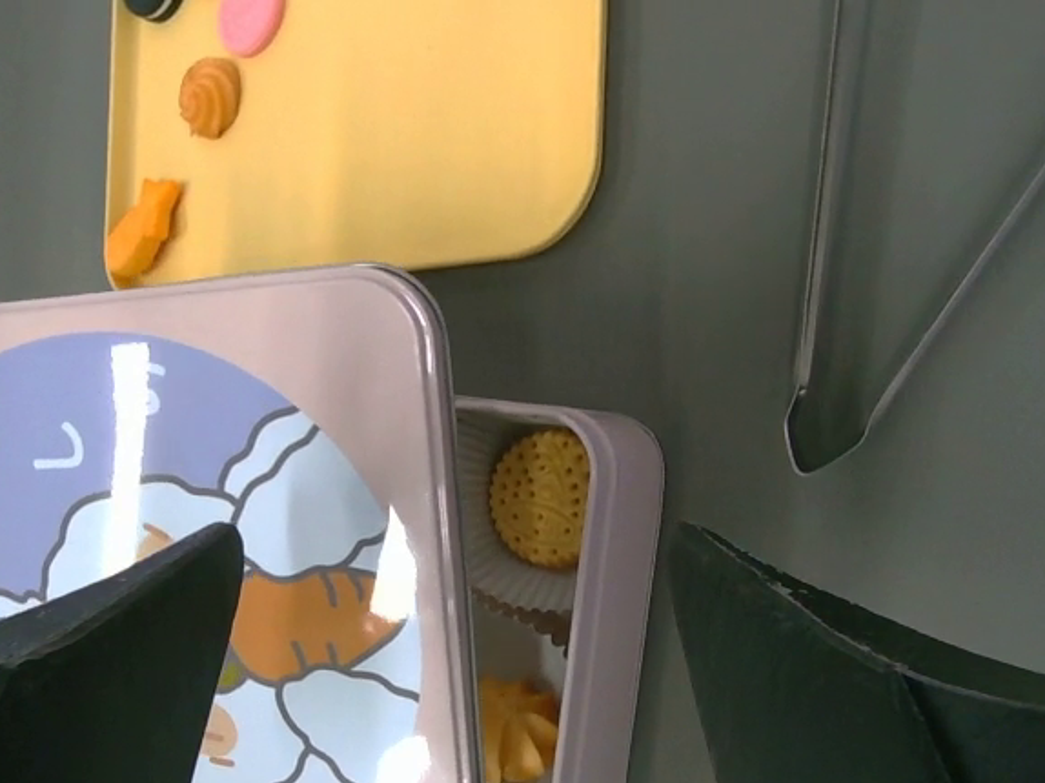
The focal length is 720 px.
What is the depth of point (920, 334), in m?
0.20
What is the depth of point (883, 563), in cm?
20.8
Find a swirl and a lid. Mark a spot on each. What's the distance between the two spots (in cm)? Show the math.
Swirl: pixel (210, 86), depth: about 36.2 cm
Lid: pixel (73, 432), depth: about 17.2 cm
Gap in the image plane: about 18.4 cm
Depth gap = 36.2 - 17.2 = 19.0 cm
Straight-line distance = sqrt(gap in the image plane^2 + depth gap^2) = sqrt(18.4^2 + 19.0^2) = 26.4 cm
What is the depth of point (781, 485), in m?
0.22
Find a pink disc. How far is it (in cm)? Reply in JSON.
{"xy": [246, 35], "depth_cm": 35.5}
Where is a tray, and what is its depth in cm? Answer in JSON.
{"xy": [408, 132], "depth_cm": 30.6}
